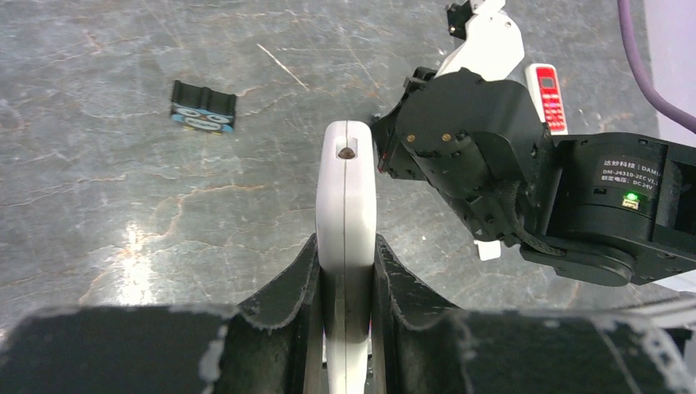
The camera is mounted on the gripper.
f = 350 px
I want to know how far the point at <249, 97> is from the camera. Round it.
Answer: I'd say 36 centimeters.
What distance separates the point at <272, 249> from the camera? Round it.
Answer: Somewhere near 35 centimeters.
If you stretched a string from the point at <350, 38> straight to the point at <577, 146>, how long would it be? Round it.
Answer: approx 29 centimeters
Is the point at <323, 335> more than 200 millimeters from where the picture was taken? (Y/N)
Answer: N
